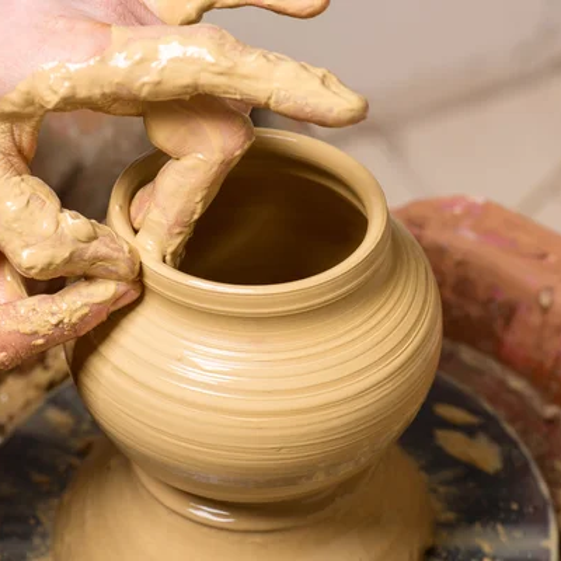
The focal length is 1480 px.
The pot rim has a depth from the camera of 43.7 cm.
The distance from the camera to pixel x=284, y=298 is 43.9 cm.
The distance between the camera and the clay pot comes out to 44.7 cm.
The distance between the camera and pixel x=295, y=349 comes out to 44.8 cm.
Between pixel x=449, y=253 and pixel x=351, y=110, the one that comes first in depth is pixel x=351, y=110.
The direct distance between the pot rim at x=264, y=293 and pixel x=449, y=253 works out to 21.4 cm.
